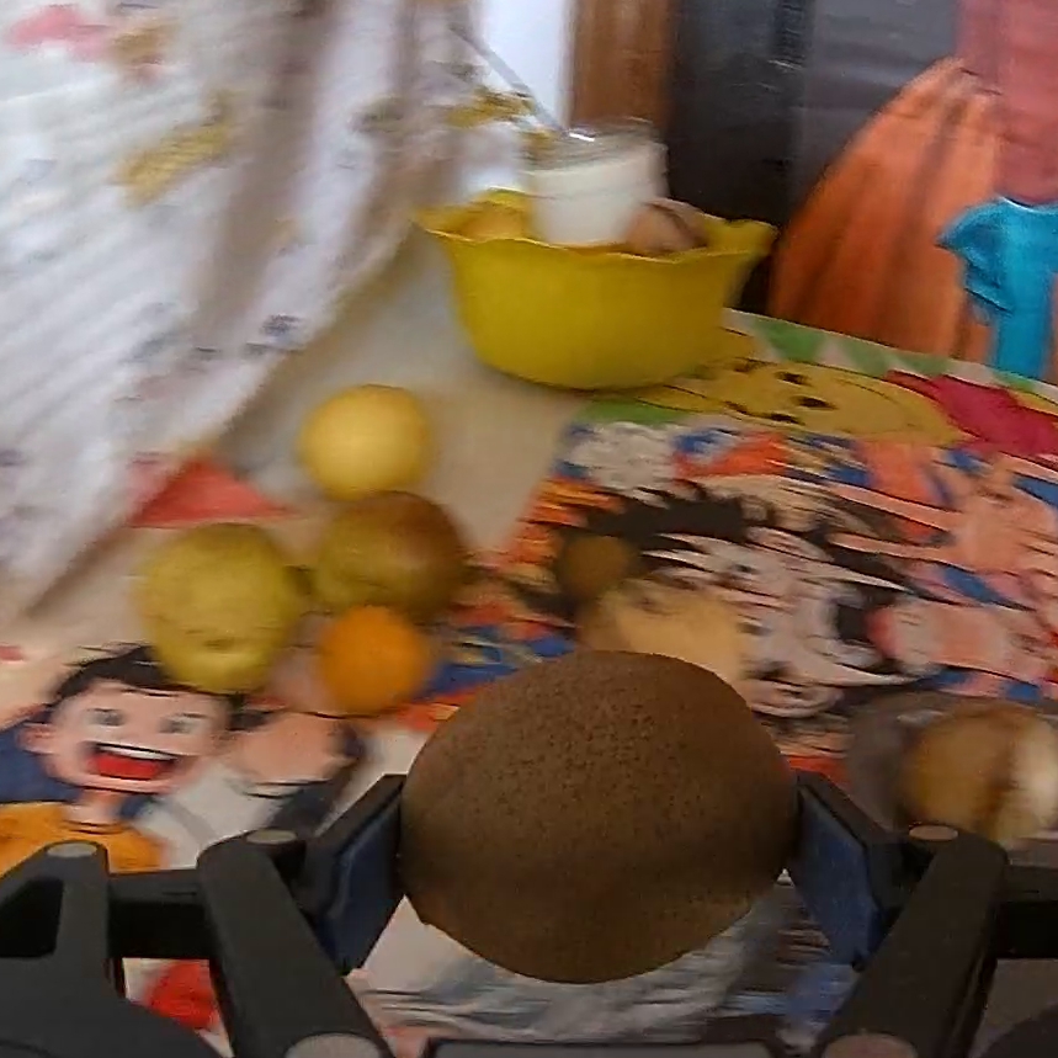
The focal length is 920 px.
Compared to 96 mm, is the brown kiwi-like fruit at (604, 808) wider?
A) No B) Yes

A)

Checking: how far is the white patterned sheet at (36, 58) from my camera right now?
A) 305 mm B) 189 mm

B)

Who's closer to the camera, the brown kiwi-like fruit at (604, 808) or the painted girl at (1014, 219)?
A) the painted girl B) the brown kiwi-like fruit

B)

